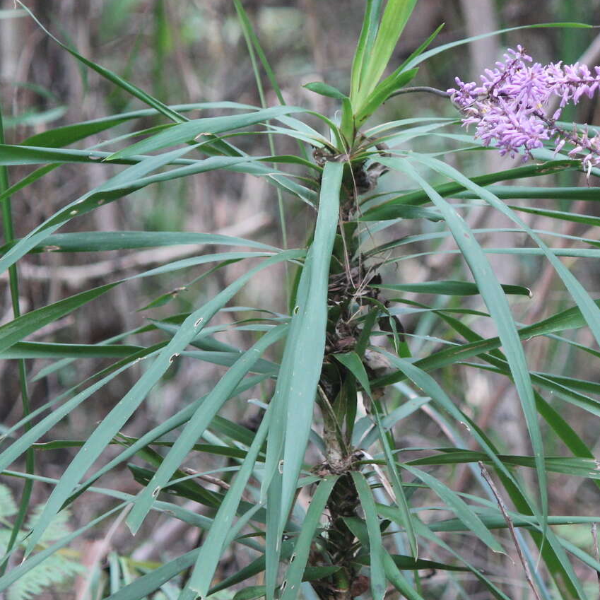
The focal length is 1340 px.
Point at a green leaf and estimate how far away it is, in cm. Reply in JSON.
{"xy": [301, 362], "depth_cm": 85.0}
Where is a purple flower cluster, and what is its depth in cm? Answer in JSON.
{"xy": [537, 110], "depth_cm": 101.5}
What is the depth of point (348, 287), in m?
1.036
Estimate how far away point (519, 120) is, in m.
0.992
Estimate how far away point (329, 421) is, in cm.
105.5
